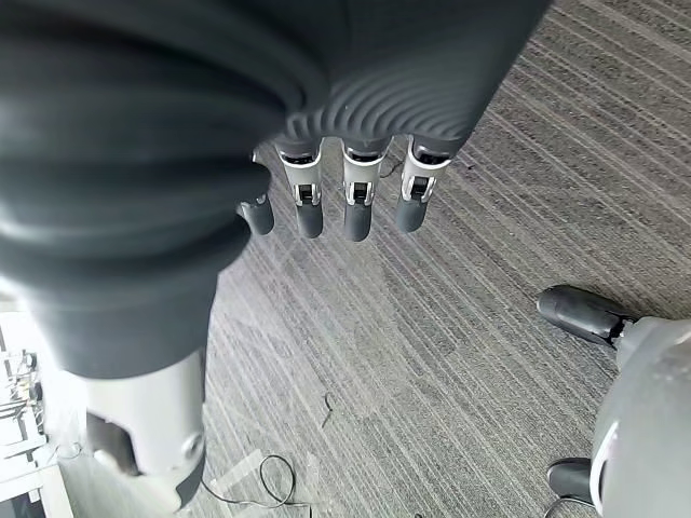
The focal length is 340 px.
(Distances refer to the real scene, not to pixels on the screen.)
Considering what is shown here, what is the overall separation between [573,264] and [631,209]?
0.102 meters

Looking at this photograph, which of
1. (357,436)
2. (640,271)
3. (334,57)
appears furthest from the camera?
(357,436)

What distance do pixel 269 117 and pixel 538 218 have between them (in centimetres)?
59.9

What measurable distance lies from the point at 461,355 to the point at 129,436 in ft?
2.083

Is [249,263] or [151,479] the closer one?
[151,479]

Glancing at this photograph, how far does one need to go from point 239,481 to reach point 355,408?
1.677ft

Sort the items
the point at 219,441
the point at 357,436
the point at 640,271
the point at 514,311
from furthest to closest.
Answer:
the point at 219,441, the point at 357,436, the point at 514,311, the point at 640,271

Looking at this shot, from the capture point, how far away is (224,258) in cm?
6.5

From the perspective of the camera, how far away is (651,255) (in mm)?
472

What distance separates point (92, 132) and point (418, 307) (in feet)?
2.166

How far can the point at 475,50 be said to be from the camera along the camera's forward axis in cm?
6.6

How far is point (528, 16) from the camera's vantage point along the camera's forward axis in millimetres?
64

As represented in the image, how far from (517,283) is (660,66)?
349 millimetres

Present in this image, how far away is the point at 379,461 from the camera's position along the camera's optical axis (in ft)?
2.398

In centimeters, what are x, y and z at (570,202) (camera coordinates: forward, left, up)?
(52.2, -36.8, 11.4)

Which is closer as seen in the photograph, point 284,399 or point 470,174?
point 470,174

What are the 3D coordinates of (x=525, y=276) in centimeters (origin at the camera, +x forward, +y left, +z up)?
(56.1, -32.1, 0.0)

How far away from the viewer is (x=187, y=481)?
0.075 metres

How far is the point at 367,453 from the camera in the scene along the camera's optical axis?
748 mm

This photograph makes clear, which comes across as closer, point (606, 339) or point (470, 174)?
point (606, 339)

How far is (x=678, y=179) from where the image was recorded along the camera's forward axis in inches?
17.79

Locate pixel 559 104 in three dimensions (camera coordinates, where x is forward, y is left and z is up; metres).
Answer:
(0.524, -0.354, 0.266)

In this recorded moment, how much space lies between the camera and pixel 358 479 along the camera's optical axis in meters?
0.765
